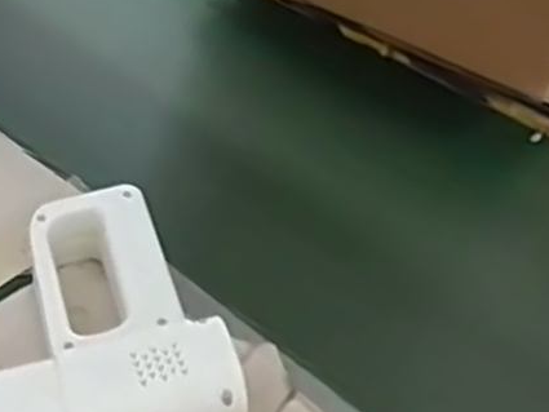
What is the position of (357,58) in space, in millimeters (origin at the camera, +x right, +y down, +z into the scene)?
(82, -162, 975)

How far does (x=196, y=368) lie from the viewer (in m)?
0.484

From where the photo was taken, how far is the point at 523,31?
0.797 meters

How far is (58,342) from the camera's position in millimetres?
494

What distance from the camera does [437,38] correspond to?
0.837m

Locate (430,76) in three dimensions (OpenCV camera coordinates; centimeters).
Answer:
(15.0, -13.3, 93.3)

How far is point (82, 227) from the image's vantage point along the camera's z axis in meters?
0.576

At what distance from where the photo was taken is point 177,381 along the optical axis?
0.477 m

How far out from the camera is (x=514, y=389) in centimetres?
92.2

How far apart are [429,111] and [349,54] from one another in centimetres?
10.5

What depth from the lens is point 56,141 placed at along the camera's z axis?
49.00 inches

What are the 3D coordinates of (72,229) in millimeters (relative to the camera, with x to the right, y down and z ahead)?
(-139, 17, 574)

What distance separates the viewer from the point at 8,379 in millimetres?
468
